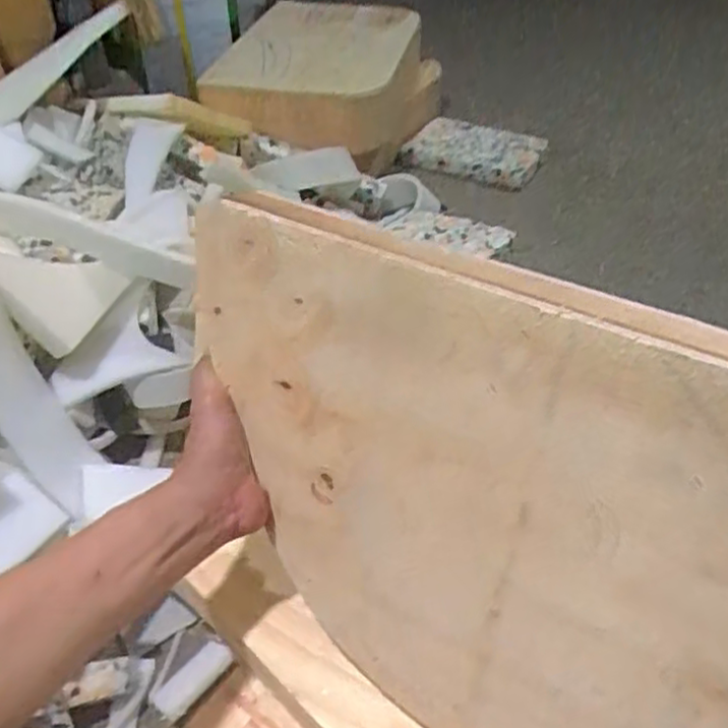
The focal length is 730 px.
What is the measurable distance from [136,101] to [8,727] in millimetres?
950

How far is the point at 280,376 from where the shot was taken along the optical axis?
1.553 feet

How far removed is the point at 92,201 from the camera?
3.030 feet

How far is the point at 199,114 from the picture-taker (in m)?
1.132

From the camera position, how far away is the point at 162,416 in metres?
0.843

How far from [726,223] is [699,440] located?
1.132 metres

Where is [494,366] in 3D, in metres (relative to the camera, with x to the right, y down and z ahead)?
(0.067, 0.001, 0.373)

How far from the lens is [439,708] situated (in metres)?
0.472

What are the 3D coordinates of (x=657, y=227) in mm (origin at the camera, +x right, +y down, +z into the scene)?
(534, -249, 1332)

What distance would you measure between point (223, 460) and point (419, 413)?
0.145 m

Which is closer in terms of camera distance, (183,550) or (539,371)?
(539,371)

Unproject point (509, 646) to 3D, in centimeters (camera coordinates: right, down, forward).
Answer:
(8.3, 16.1, 41.7)

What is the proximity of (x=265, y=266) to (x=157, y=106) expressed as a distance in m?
0.742

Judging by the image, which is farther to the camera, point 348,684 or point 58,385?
point 58,385

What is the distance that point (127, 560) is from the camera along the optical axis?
42.6cm

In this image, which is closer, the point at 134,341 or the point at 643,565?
the point at 643,565

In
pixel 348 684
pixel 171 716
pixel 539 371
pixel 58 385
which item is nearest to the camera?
pixel 539 371

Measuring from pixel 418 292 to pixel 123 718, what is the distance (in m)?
0.500

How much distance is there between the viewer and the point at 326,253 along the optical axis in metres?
0.421

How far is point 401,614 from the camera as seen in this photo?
466 mm

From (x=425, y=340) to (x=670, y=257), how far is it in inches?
41.12

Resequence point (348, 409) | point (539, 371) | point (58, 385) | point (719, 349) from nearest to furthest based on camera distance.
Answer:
point (719, 349), point (539, 371), point (348, 409), point (58, 385)

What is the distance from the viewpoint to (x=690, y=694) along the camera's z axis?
360 mm
